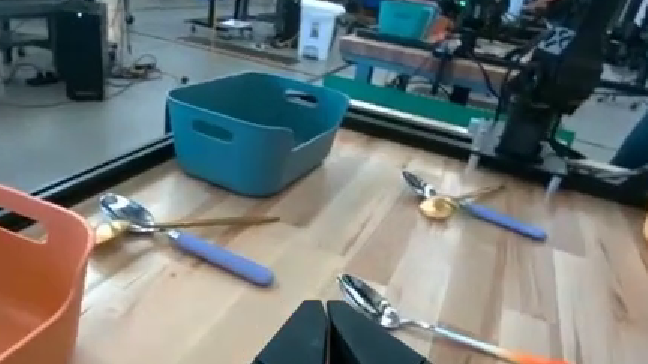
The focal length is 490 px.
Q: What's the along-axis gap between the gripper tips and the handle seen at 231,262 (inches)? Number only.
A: 9.9
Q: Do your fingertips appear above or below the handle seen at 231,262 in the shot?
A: below
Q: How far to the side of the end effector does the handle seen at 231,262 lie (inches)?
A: left by 2.0
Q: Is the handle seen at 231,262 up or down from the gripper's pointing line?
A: down
